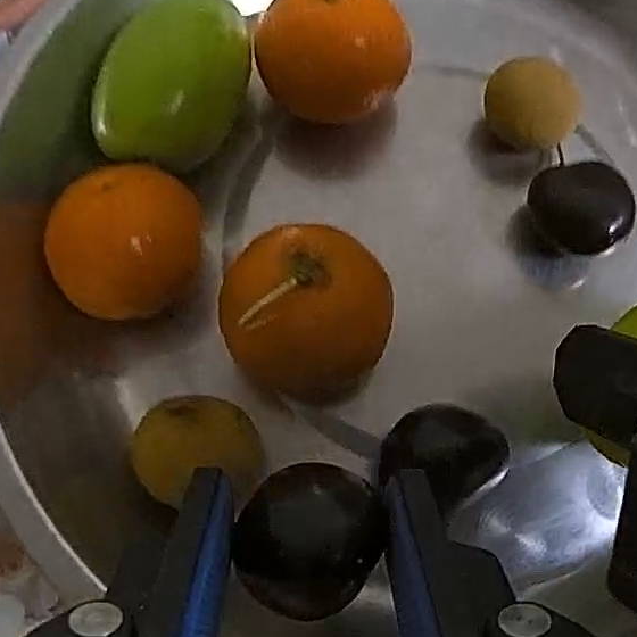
If you number the objects in this photo along a horizontal line so that the green fruit at [171, 85] gets a larger number than the small dark round fruit at [309, 537], do you start counting from the right or left?
1. right
2. left
1.
From the camera's view, which side of the small dark round fruit at [309, 537] should you push, left or right, to slide it toward the green fruit at [171, 85]?
1. right
2. left
1.
